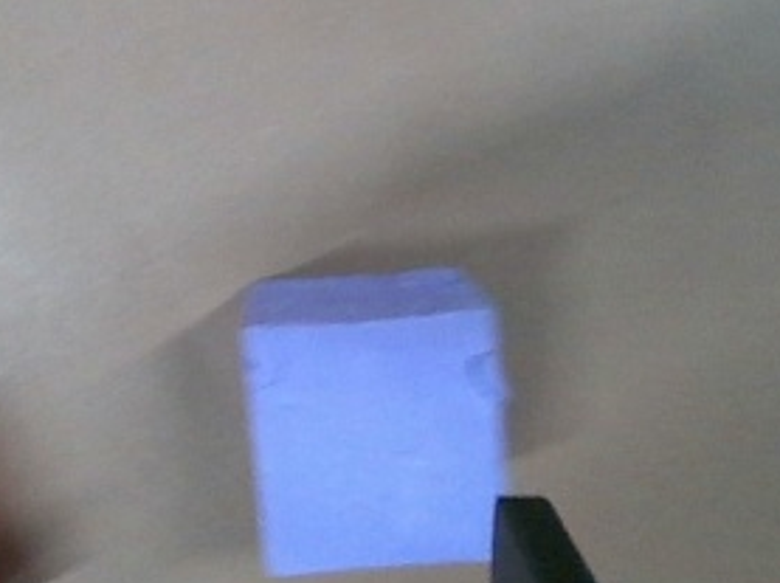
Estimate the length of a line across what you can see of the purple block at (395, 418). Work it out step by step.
Real size ≈ 6.3 cm
Opposite edges: (247, 429), (506, 411)
Apparent size = √((506 - 247)² + (429 - 411)²) = 260 px
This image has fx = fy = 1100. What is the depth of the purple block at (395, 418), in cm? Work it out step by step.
Distance from the camera = focal length × real size / apparent size = 1100 × 6.3 / 260 = 26.7 cm
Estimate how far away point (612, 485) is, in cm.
32.1
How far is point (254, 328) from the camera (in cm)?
26.6
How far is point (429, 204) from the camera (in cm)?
32.0
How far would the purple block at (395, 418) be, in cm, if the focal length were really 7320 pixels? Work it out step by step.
Distance from the camera = focal length × real size / apparent size = 7320 × 6.3 / 260 = 177.4 cm
